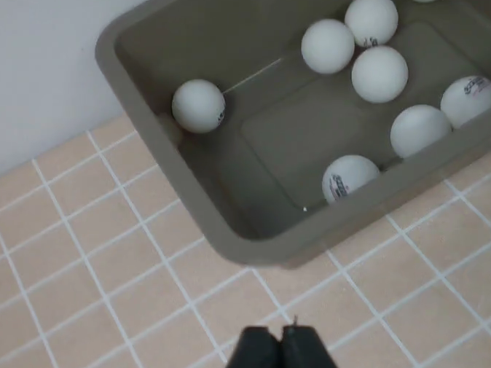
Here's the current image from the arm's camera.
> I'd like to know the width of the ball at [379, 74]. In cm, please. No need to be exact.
about 4 cm
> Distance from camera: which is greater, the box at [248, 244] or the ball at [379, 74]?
the ball
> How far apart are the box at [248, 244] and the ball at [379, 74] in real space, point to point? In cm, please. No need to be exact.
about 19 cm
